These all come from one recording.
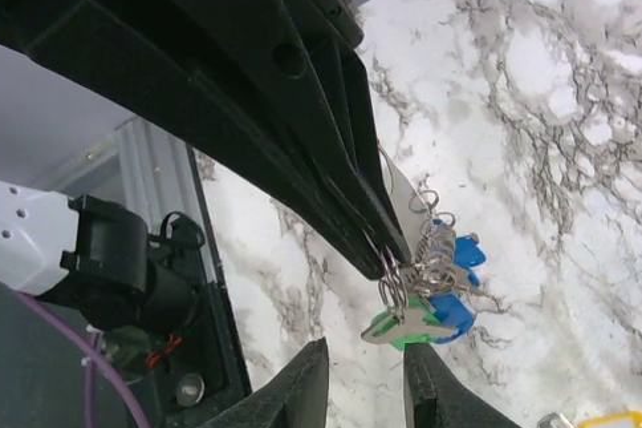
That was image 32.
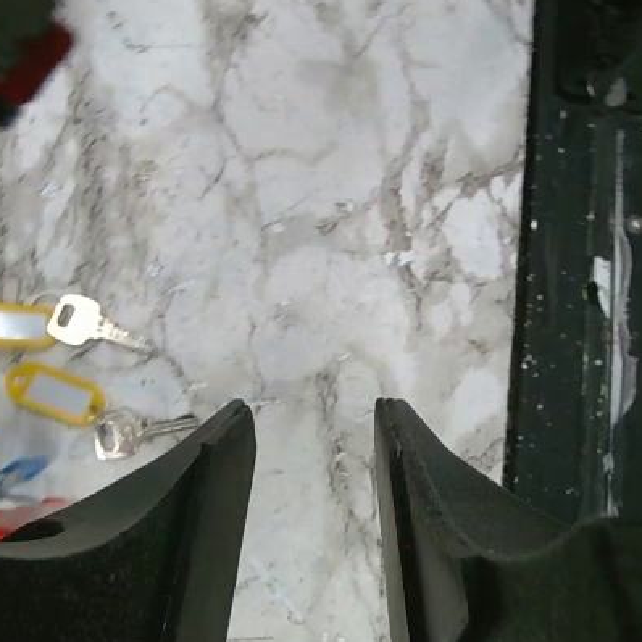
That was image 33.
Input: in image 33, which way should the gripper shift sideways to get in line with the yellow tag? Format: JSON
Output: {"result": "left"}
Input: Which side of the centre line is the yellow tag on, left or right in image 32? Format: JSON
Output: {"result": "right"}
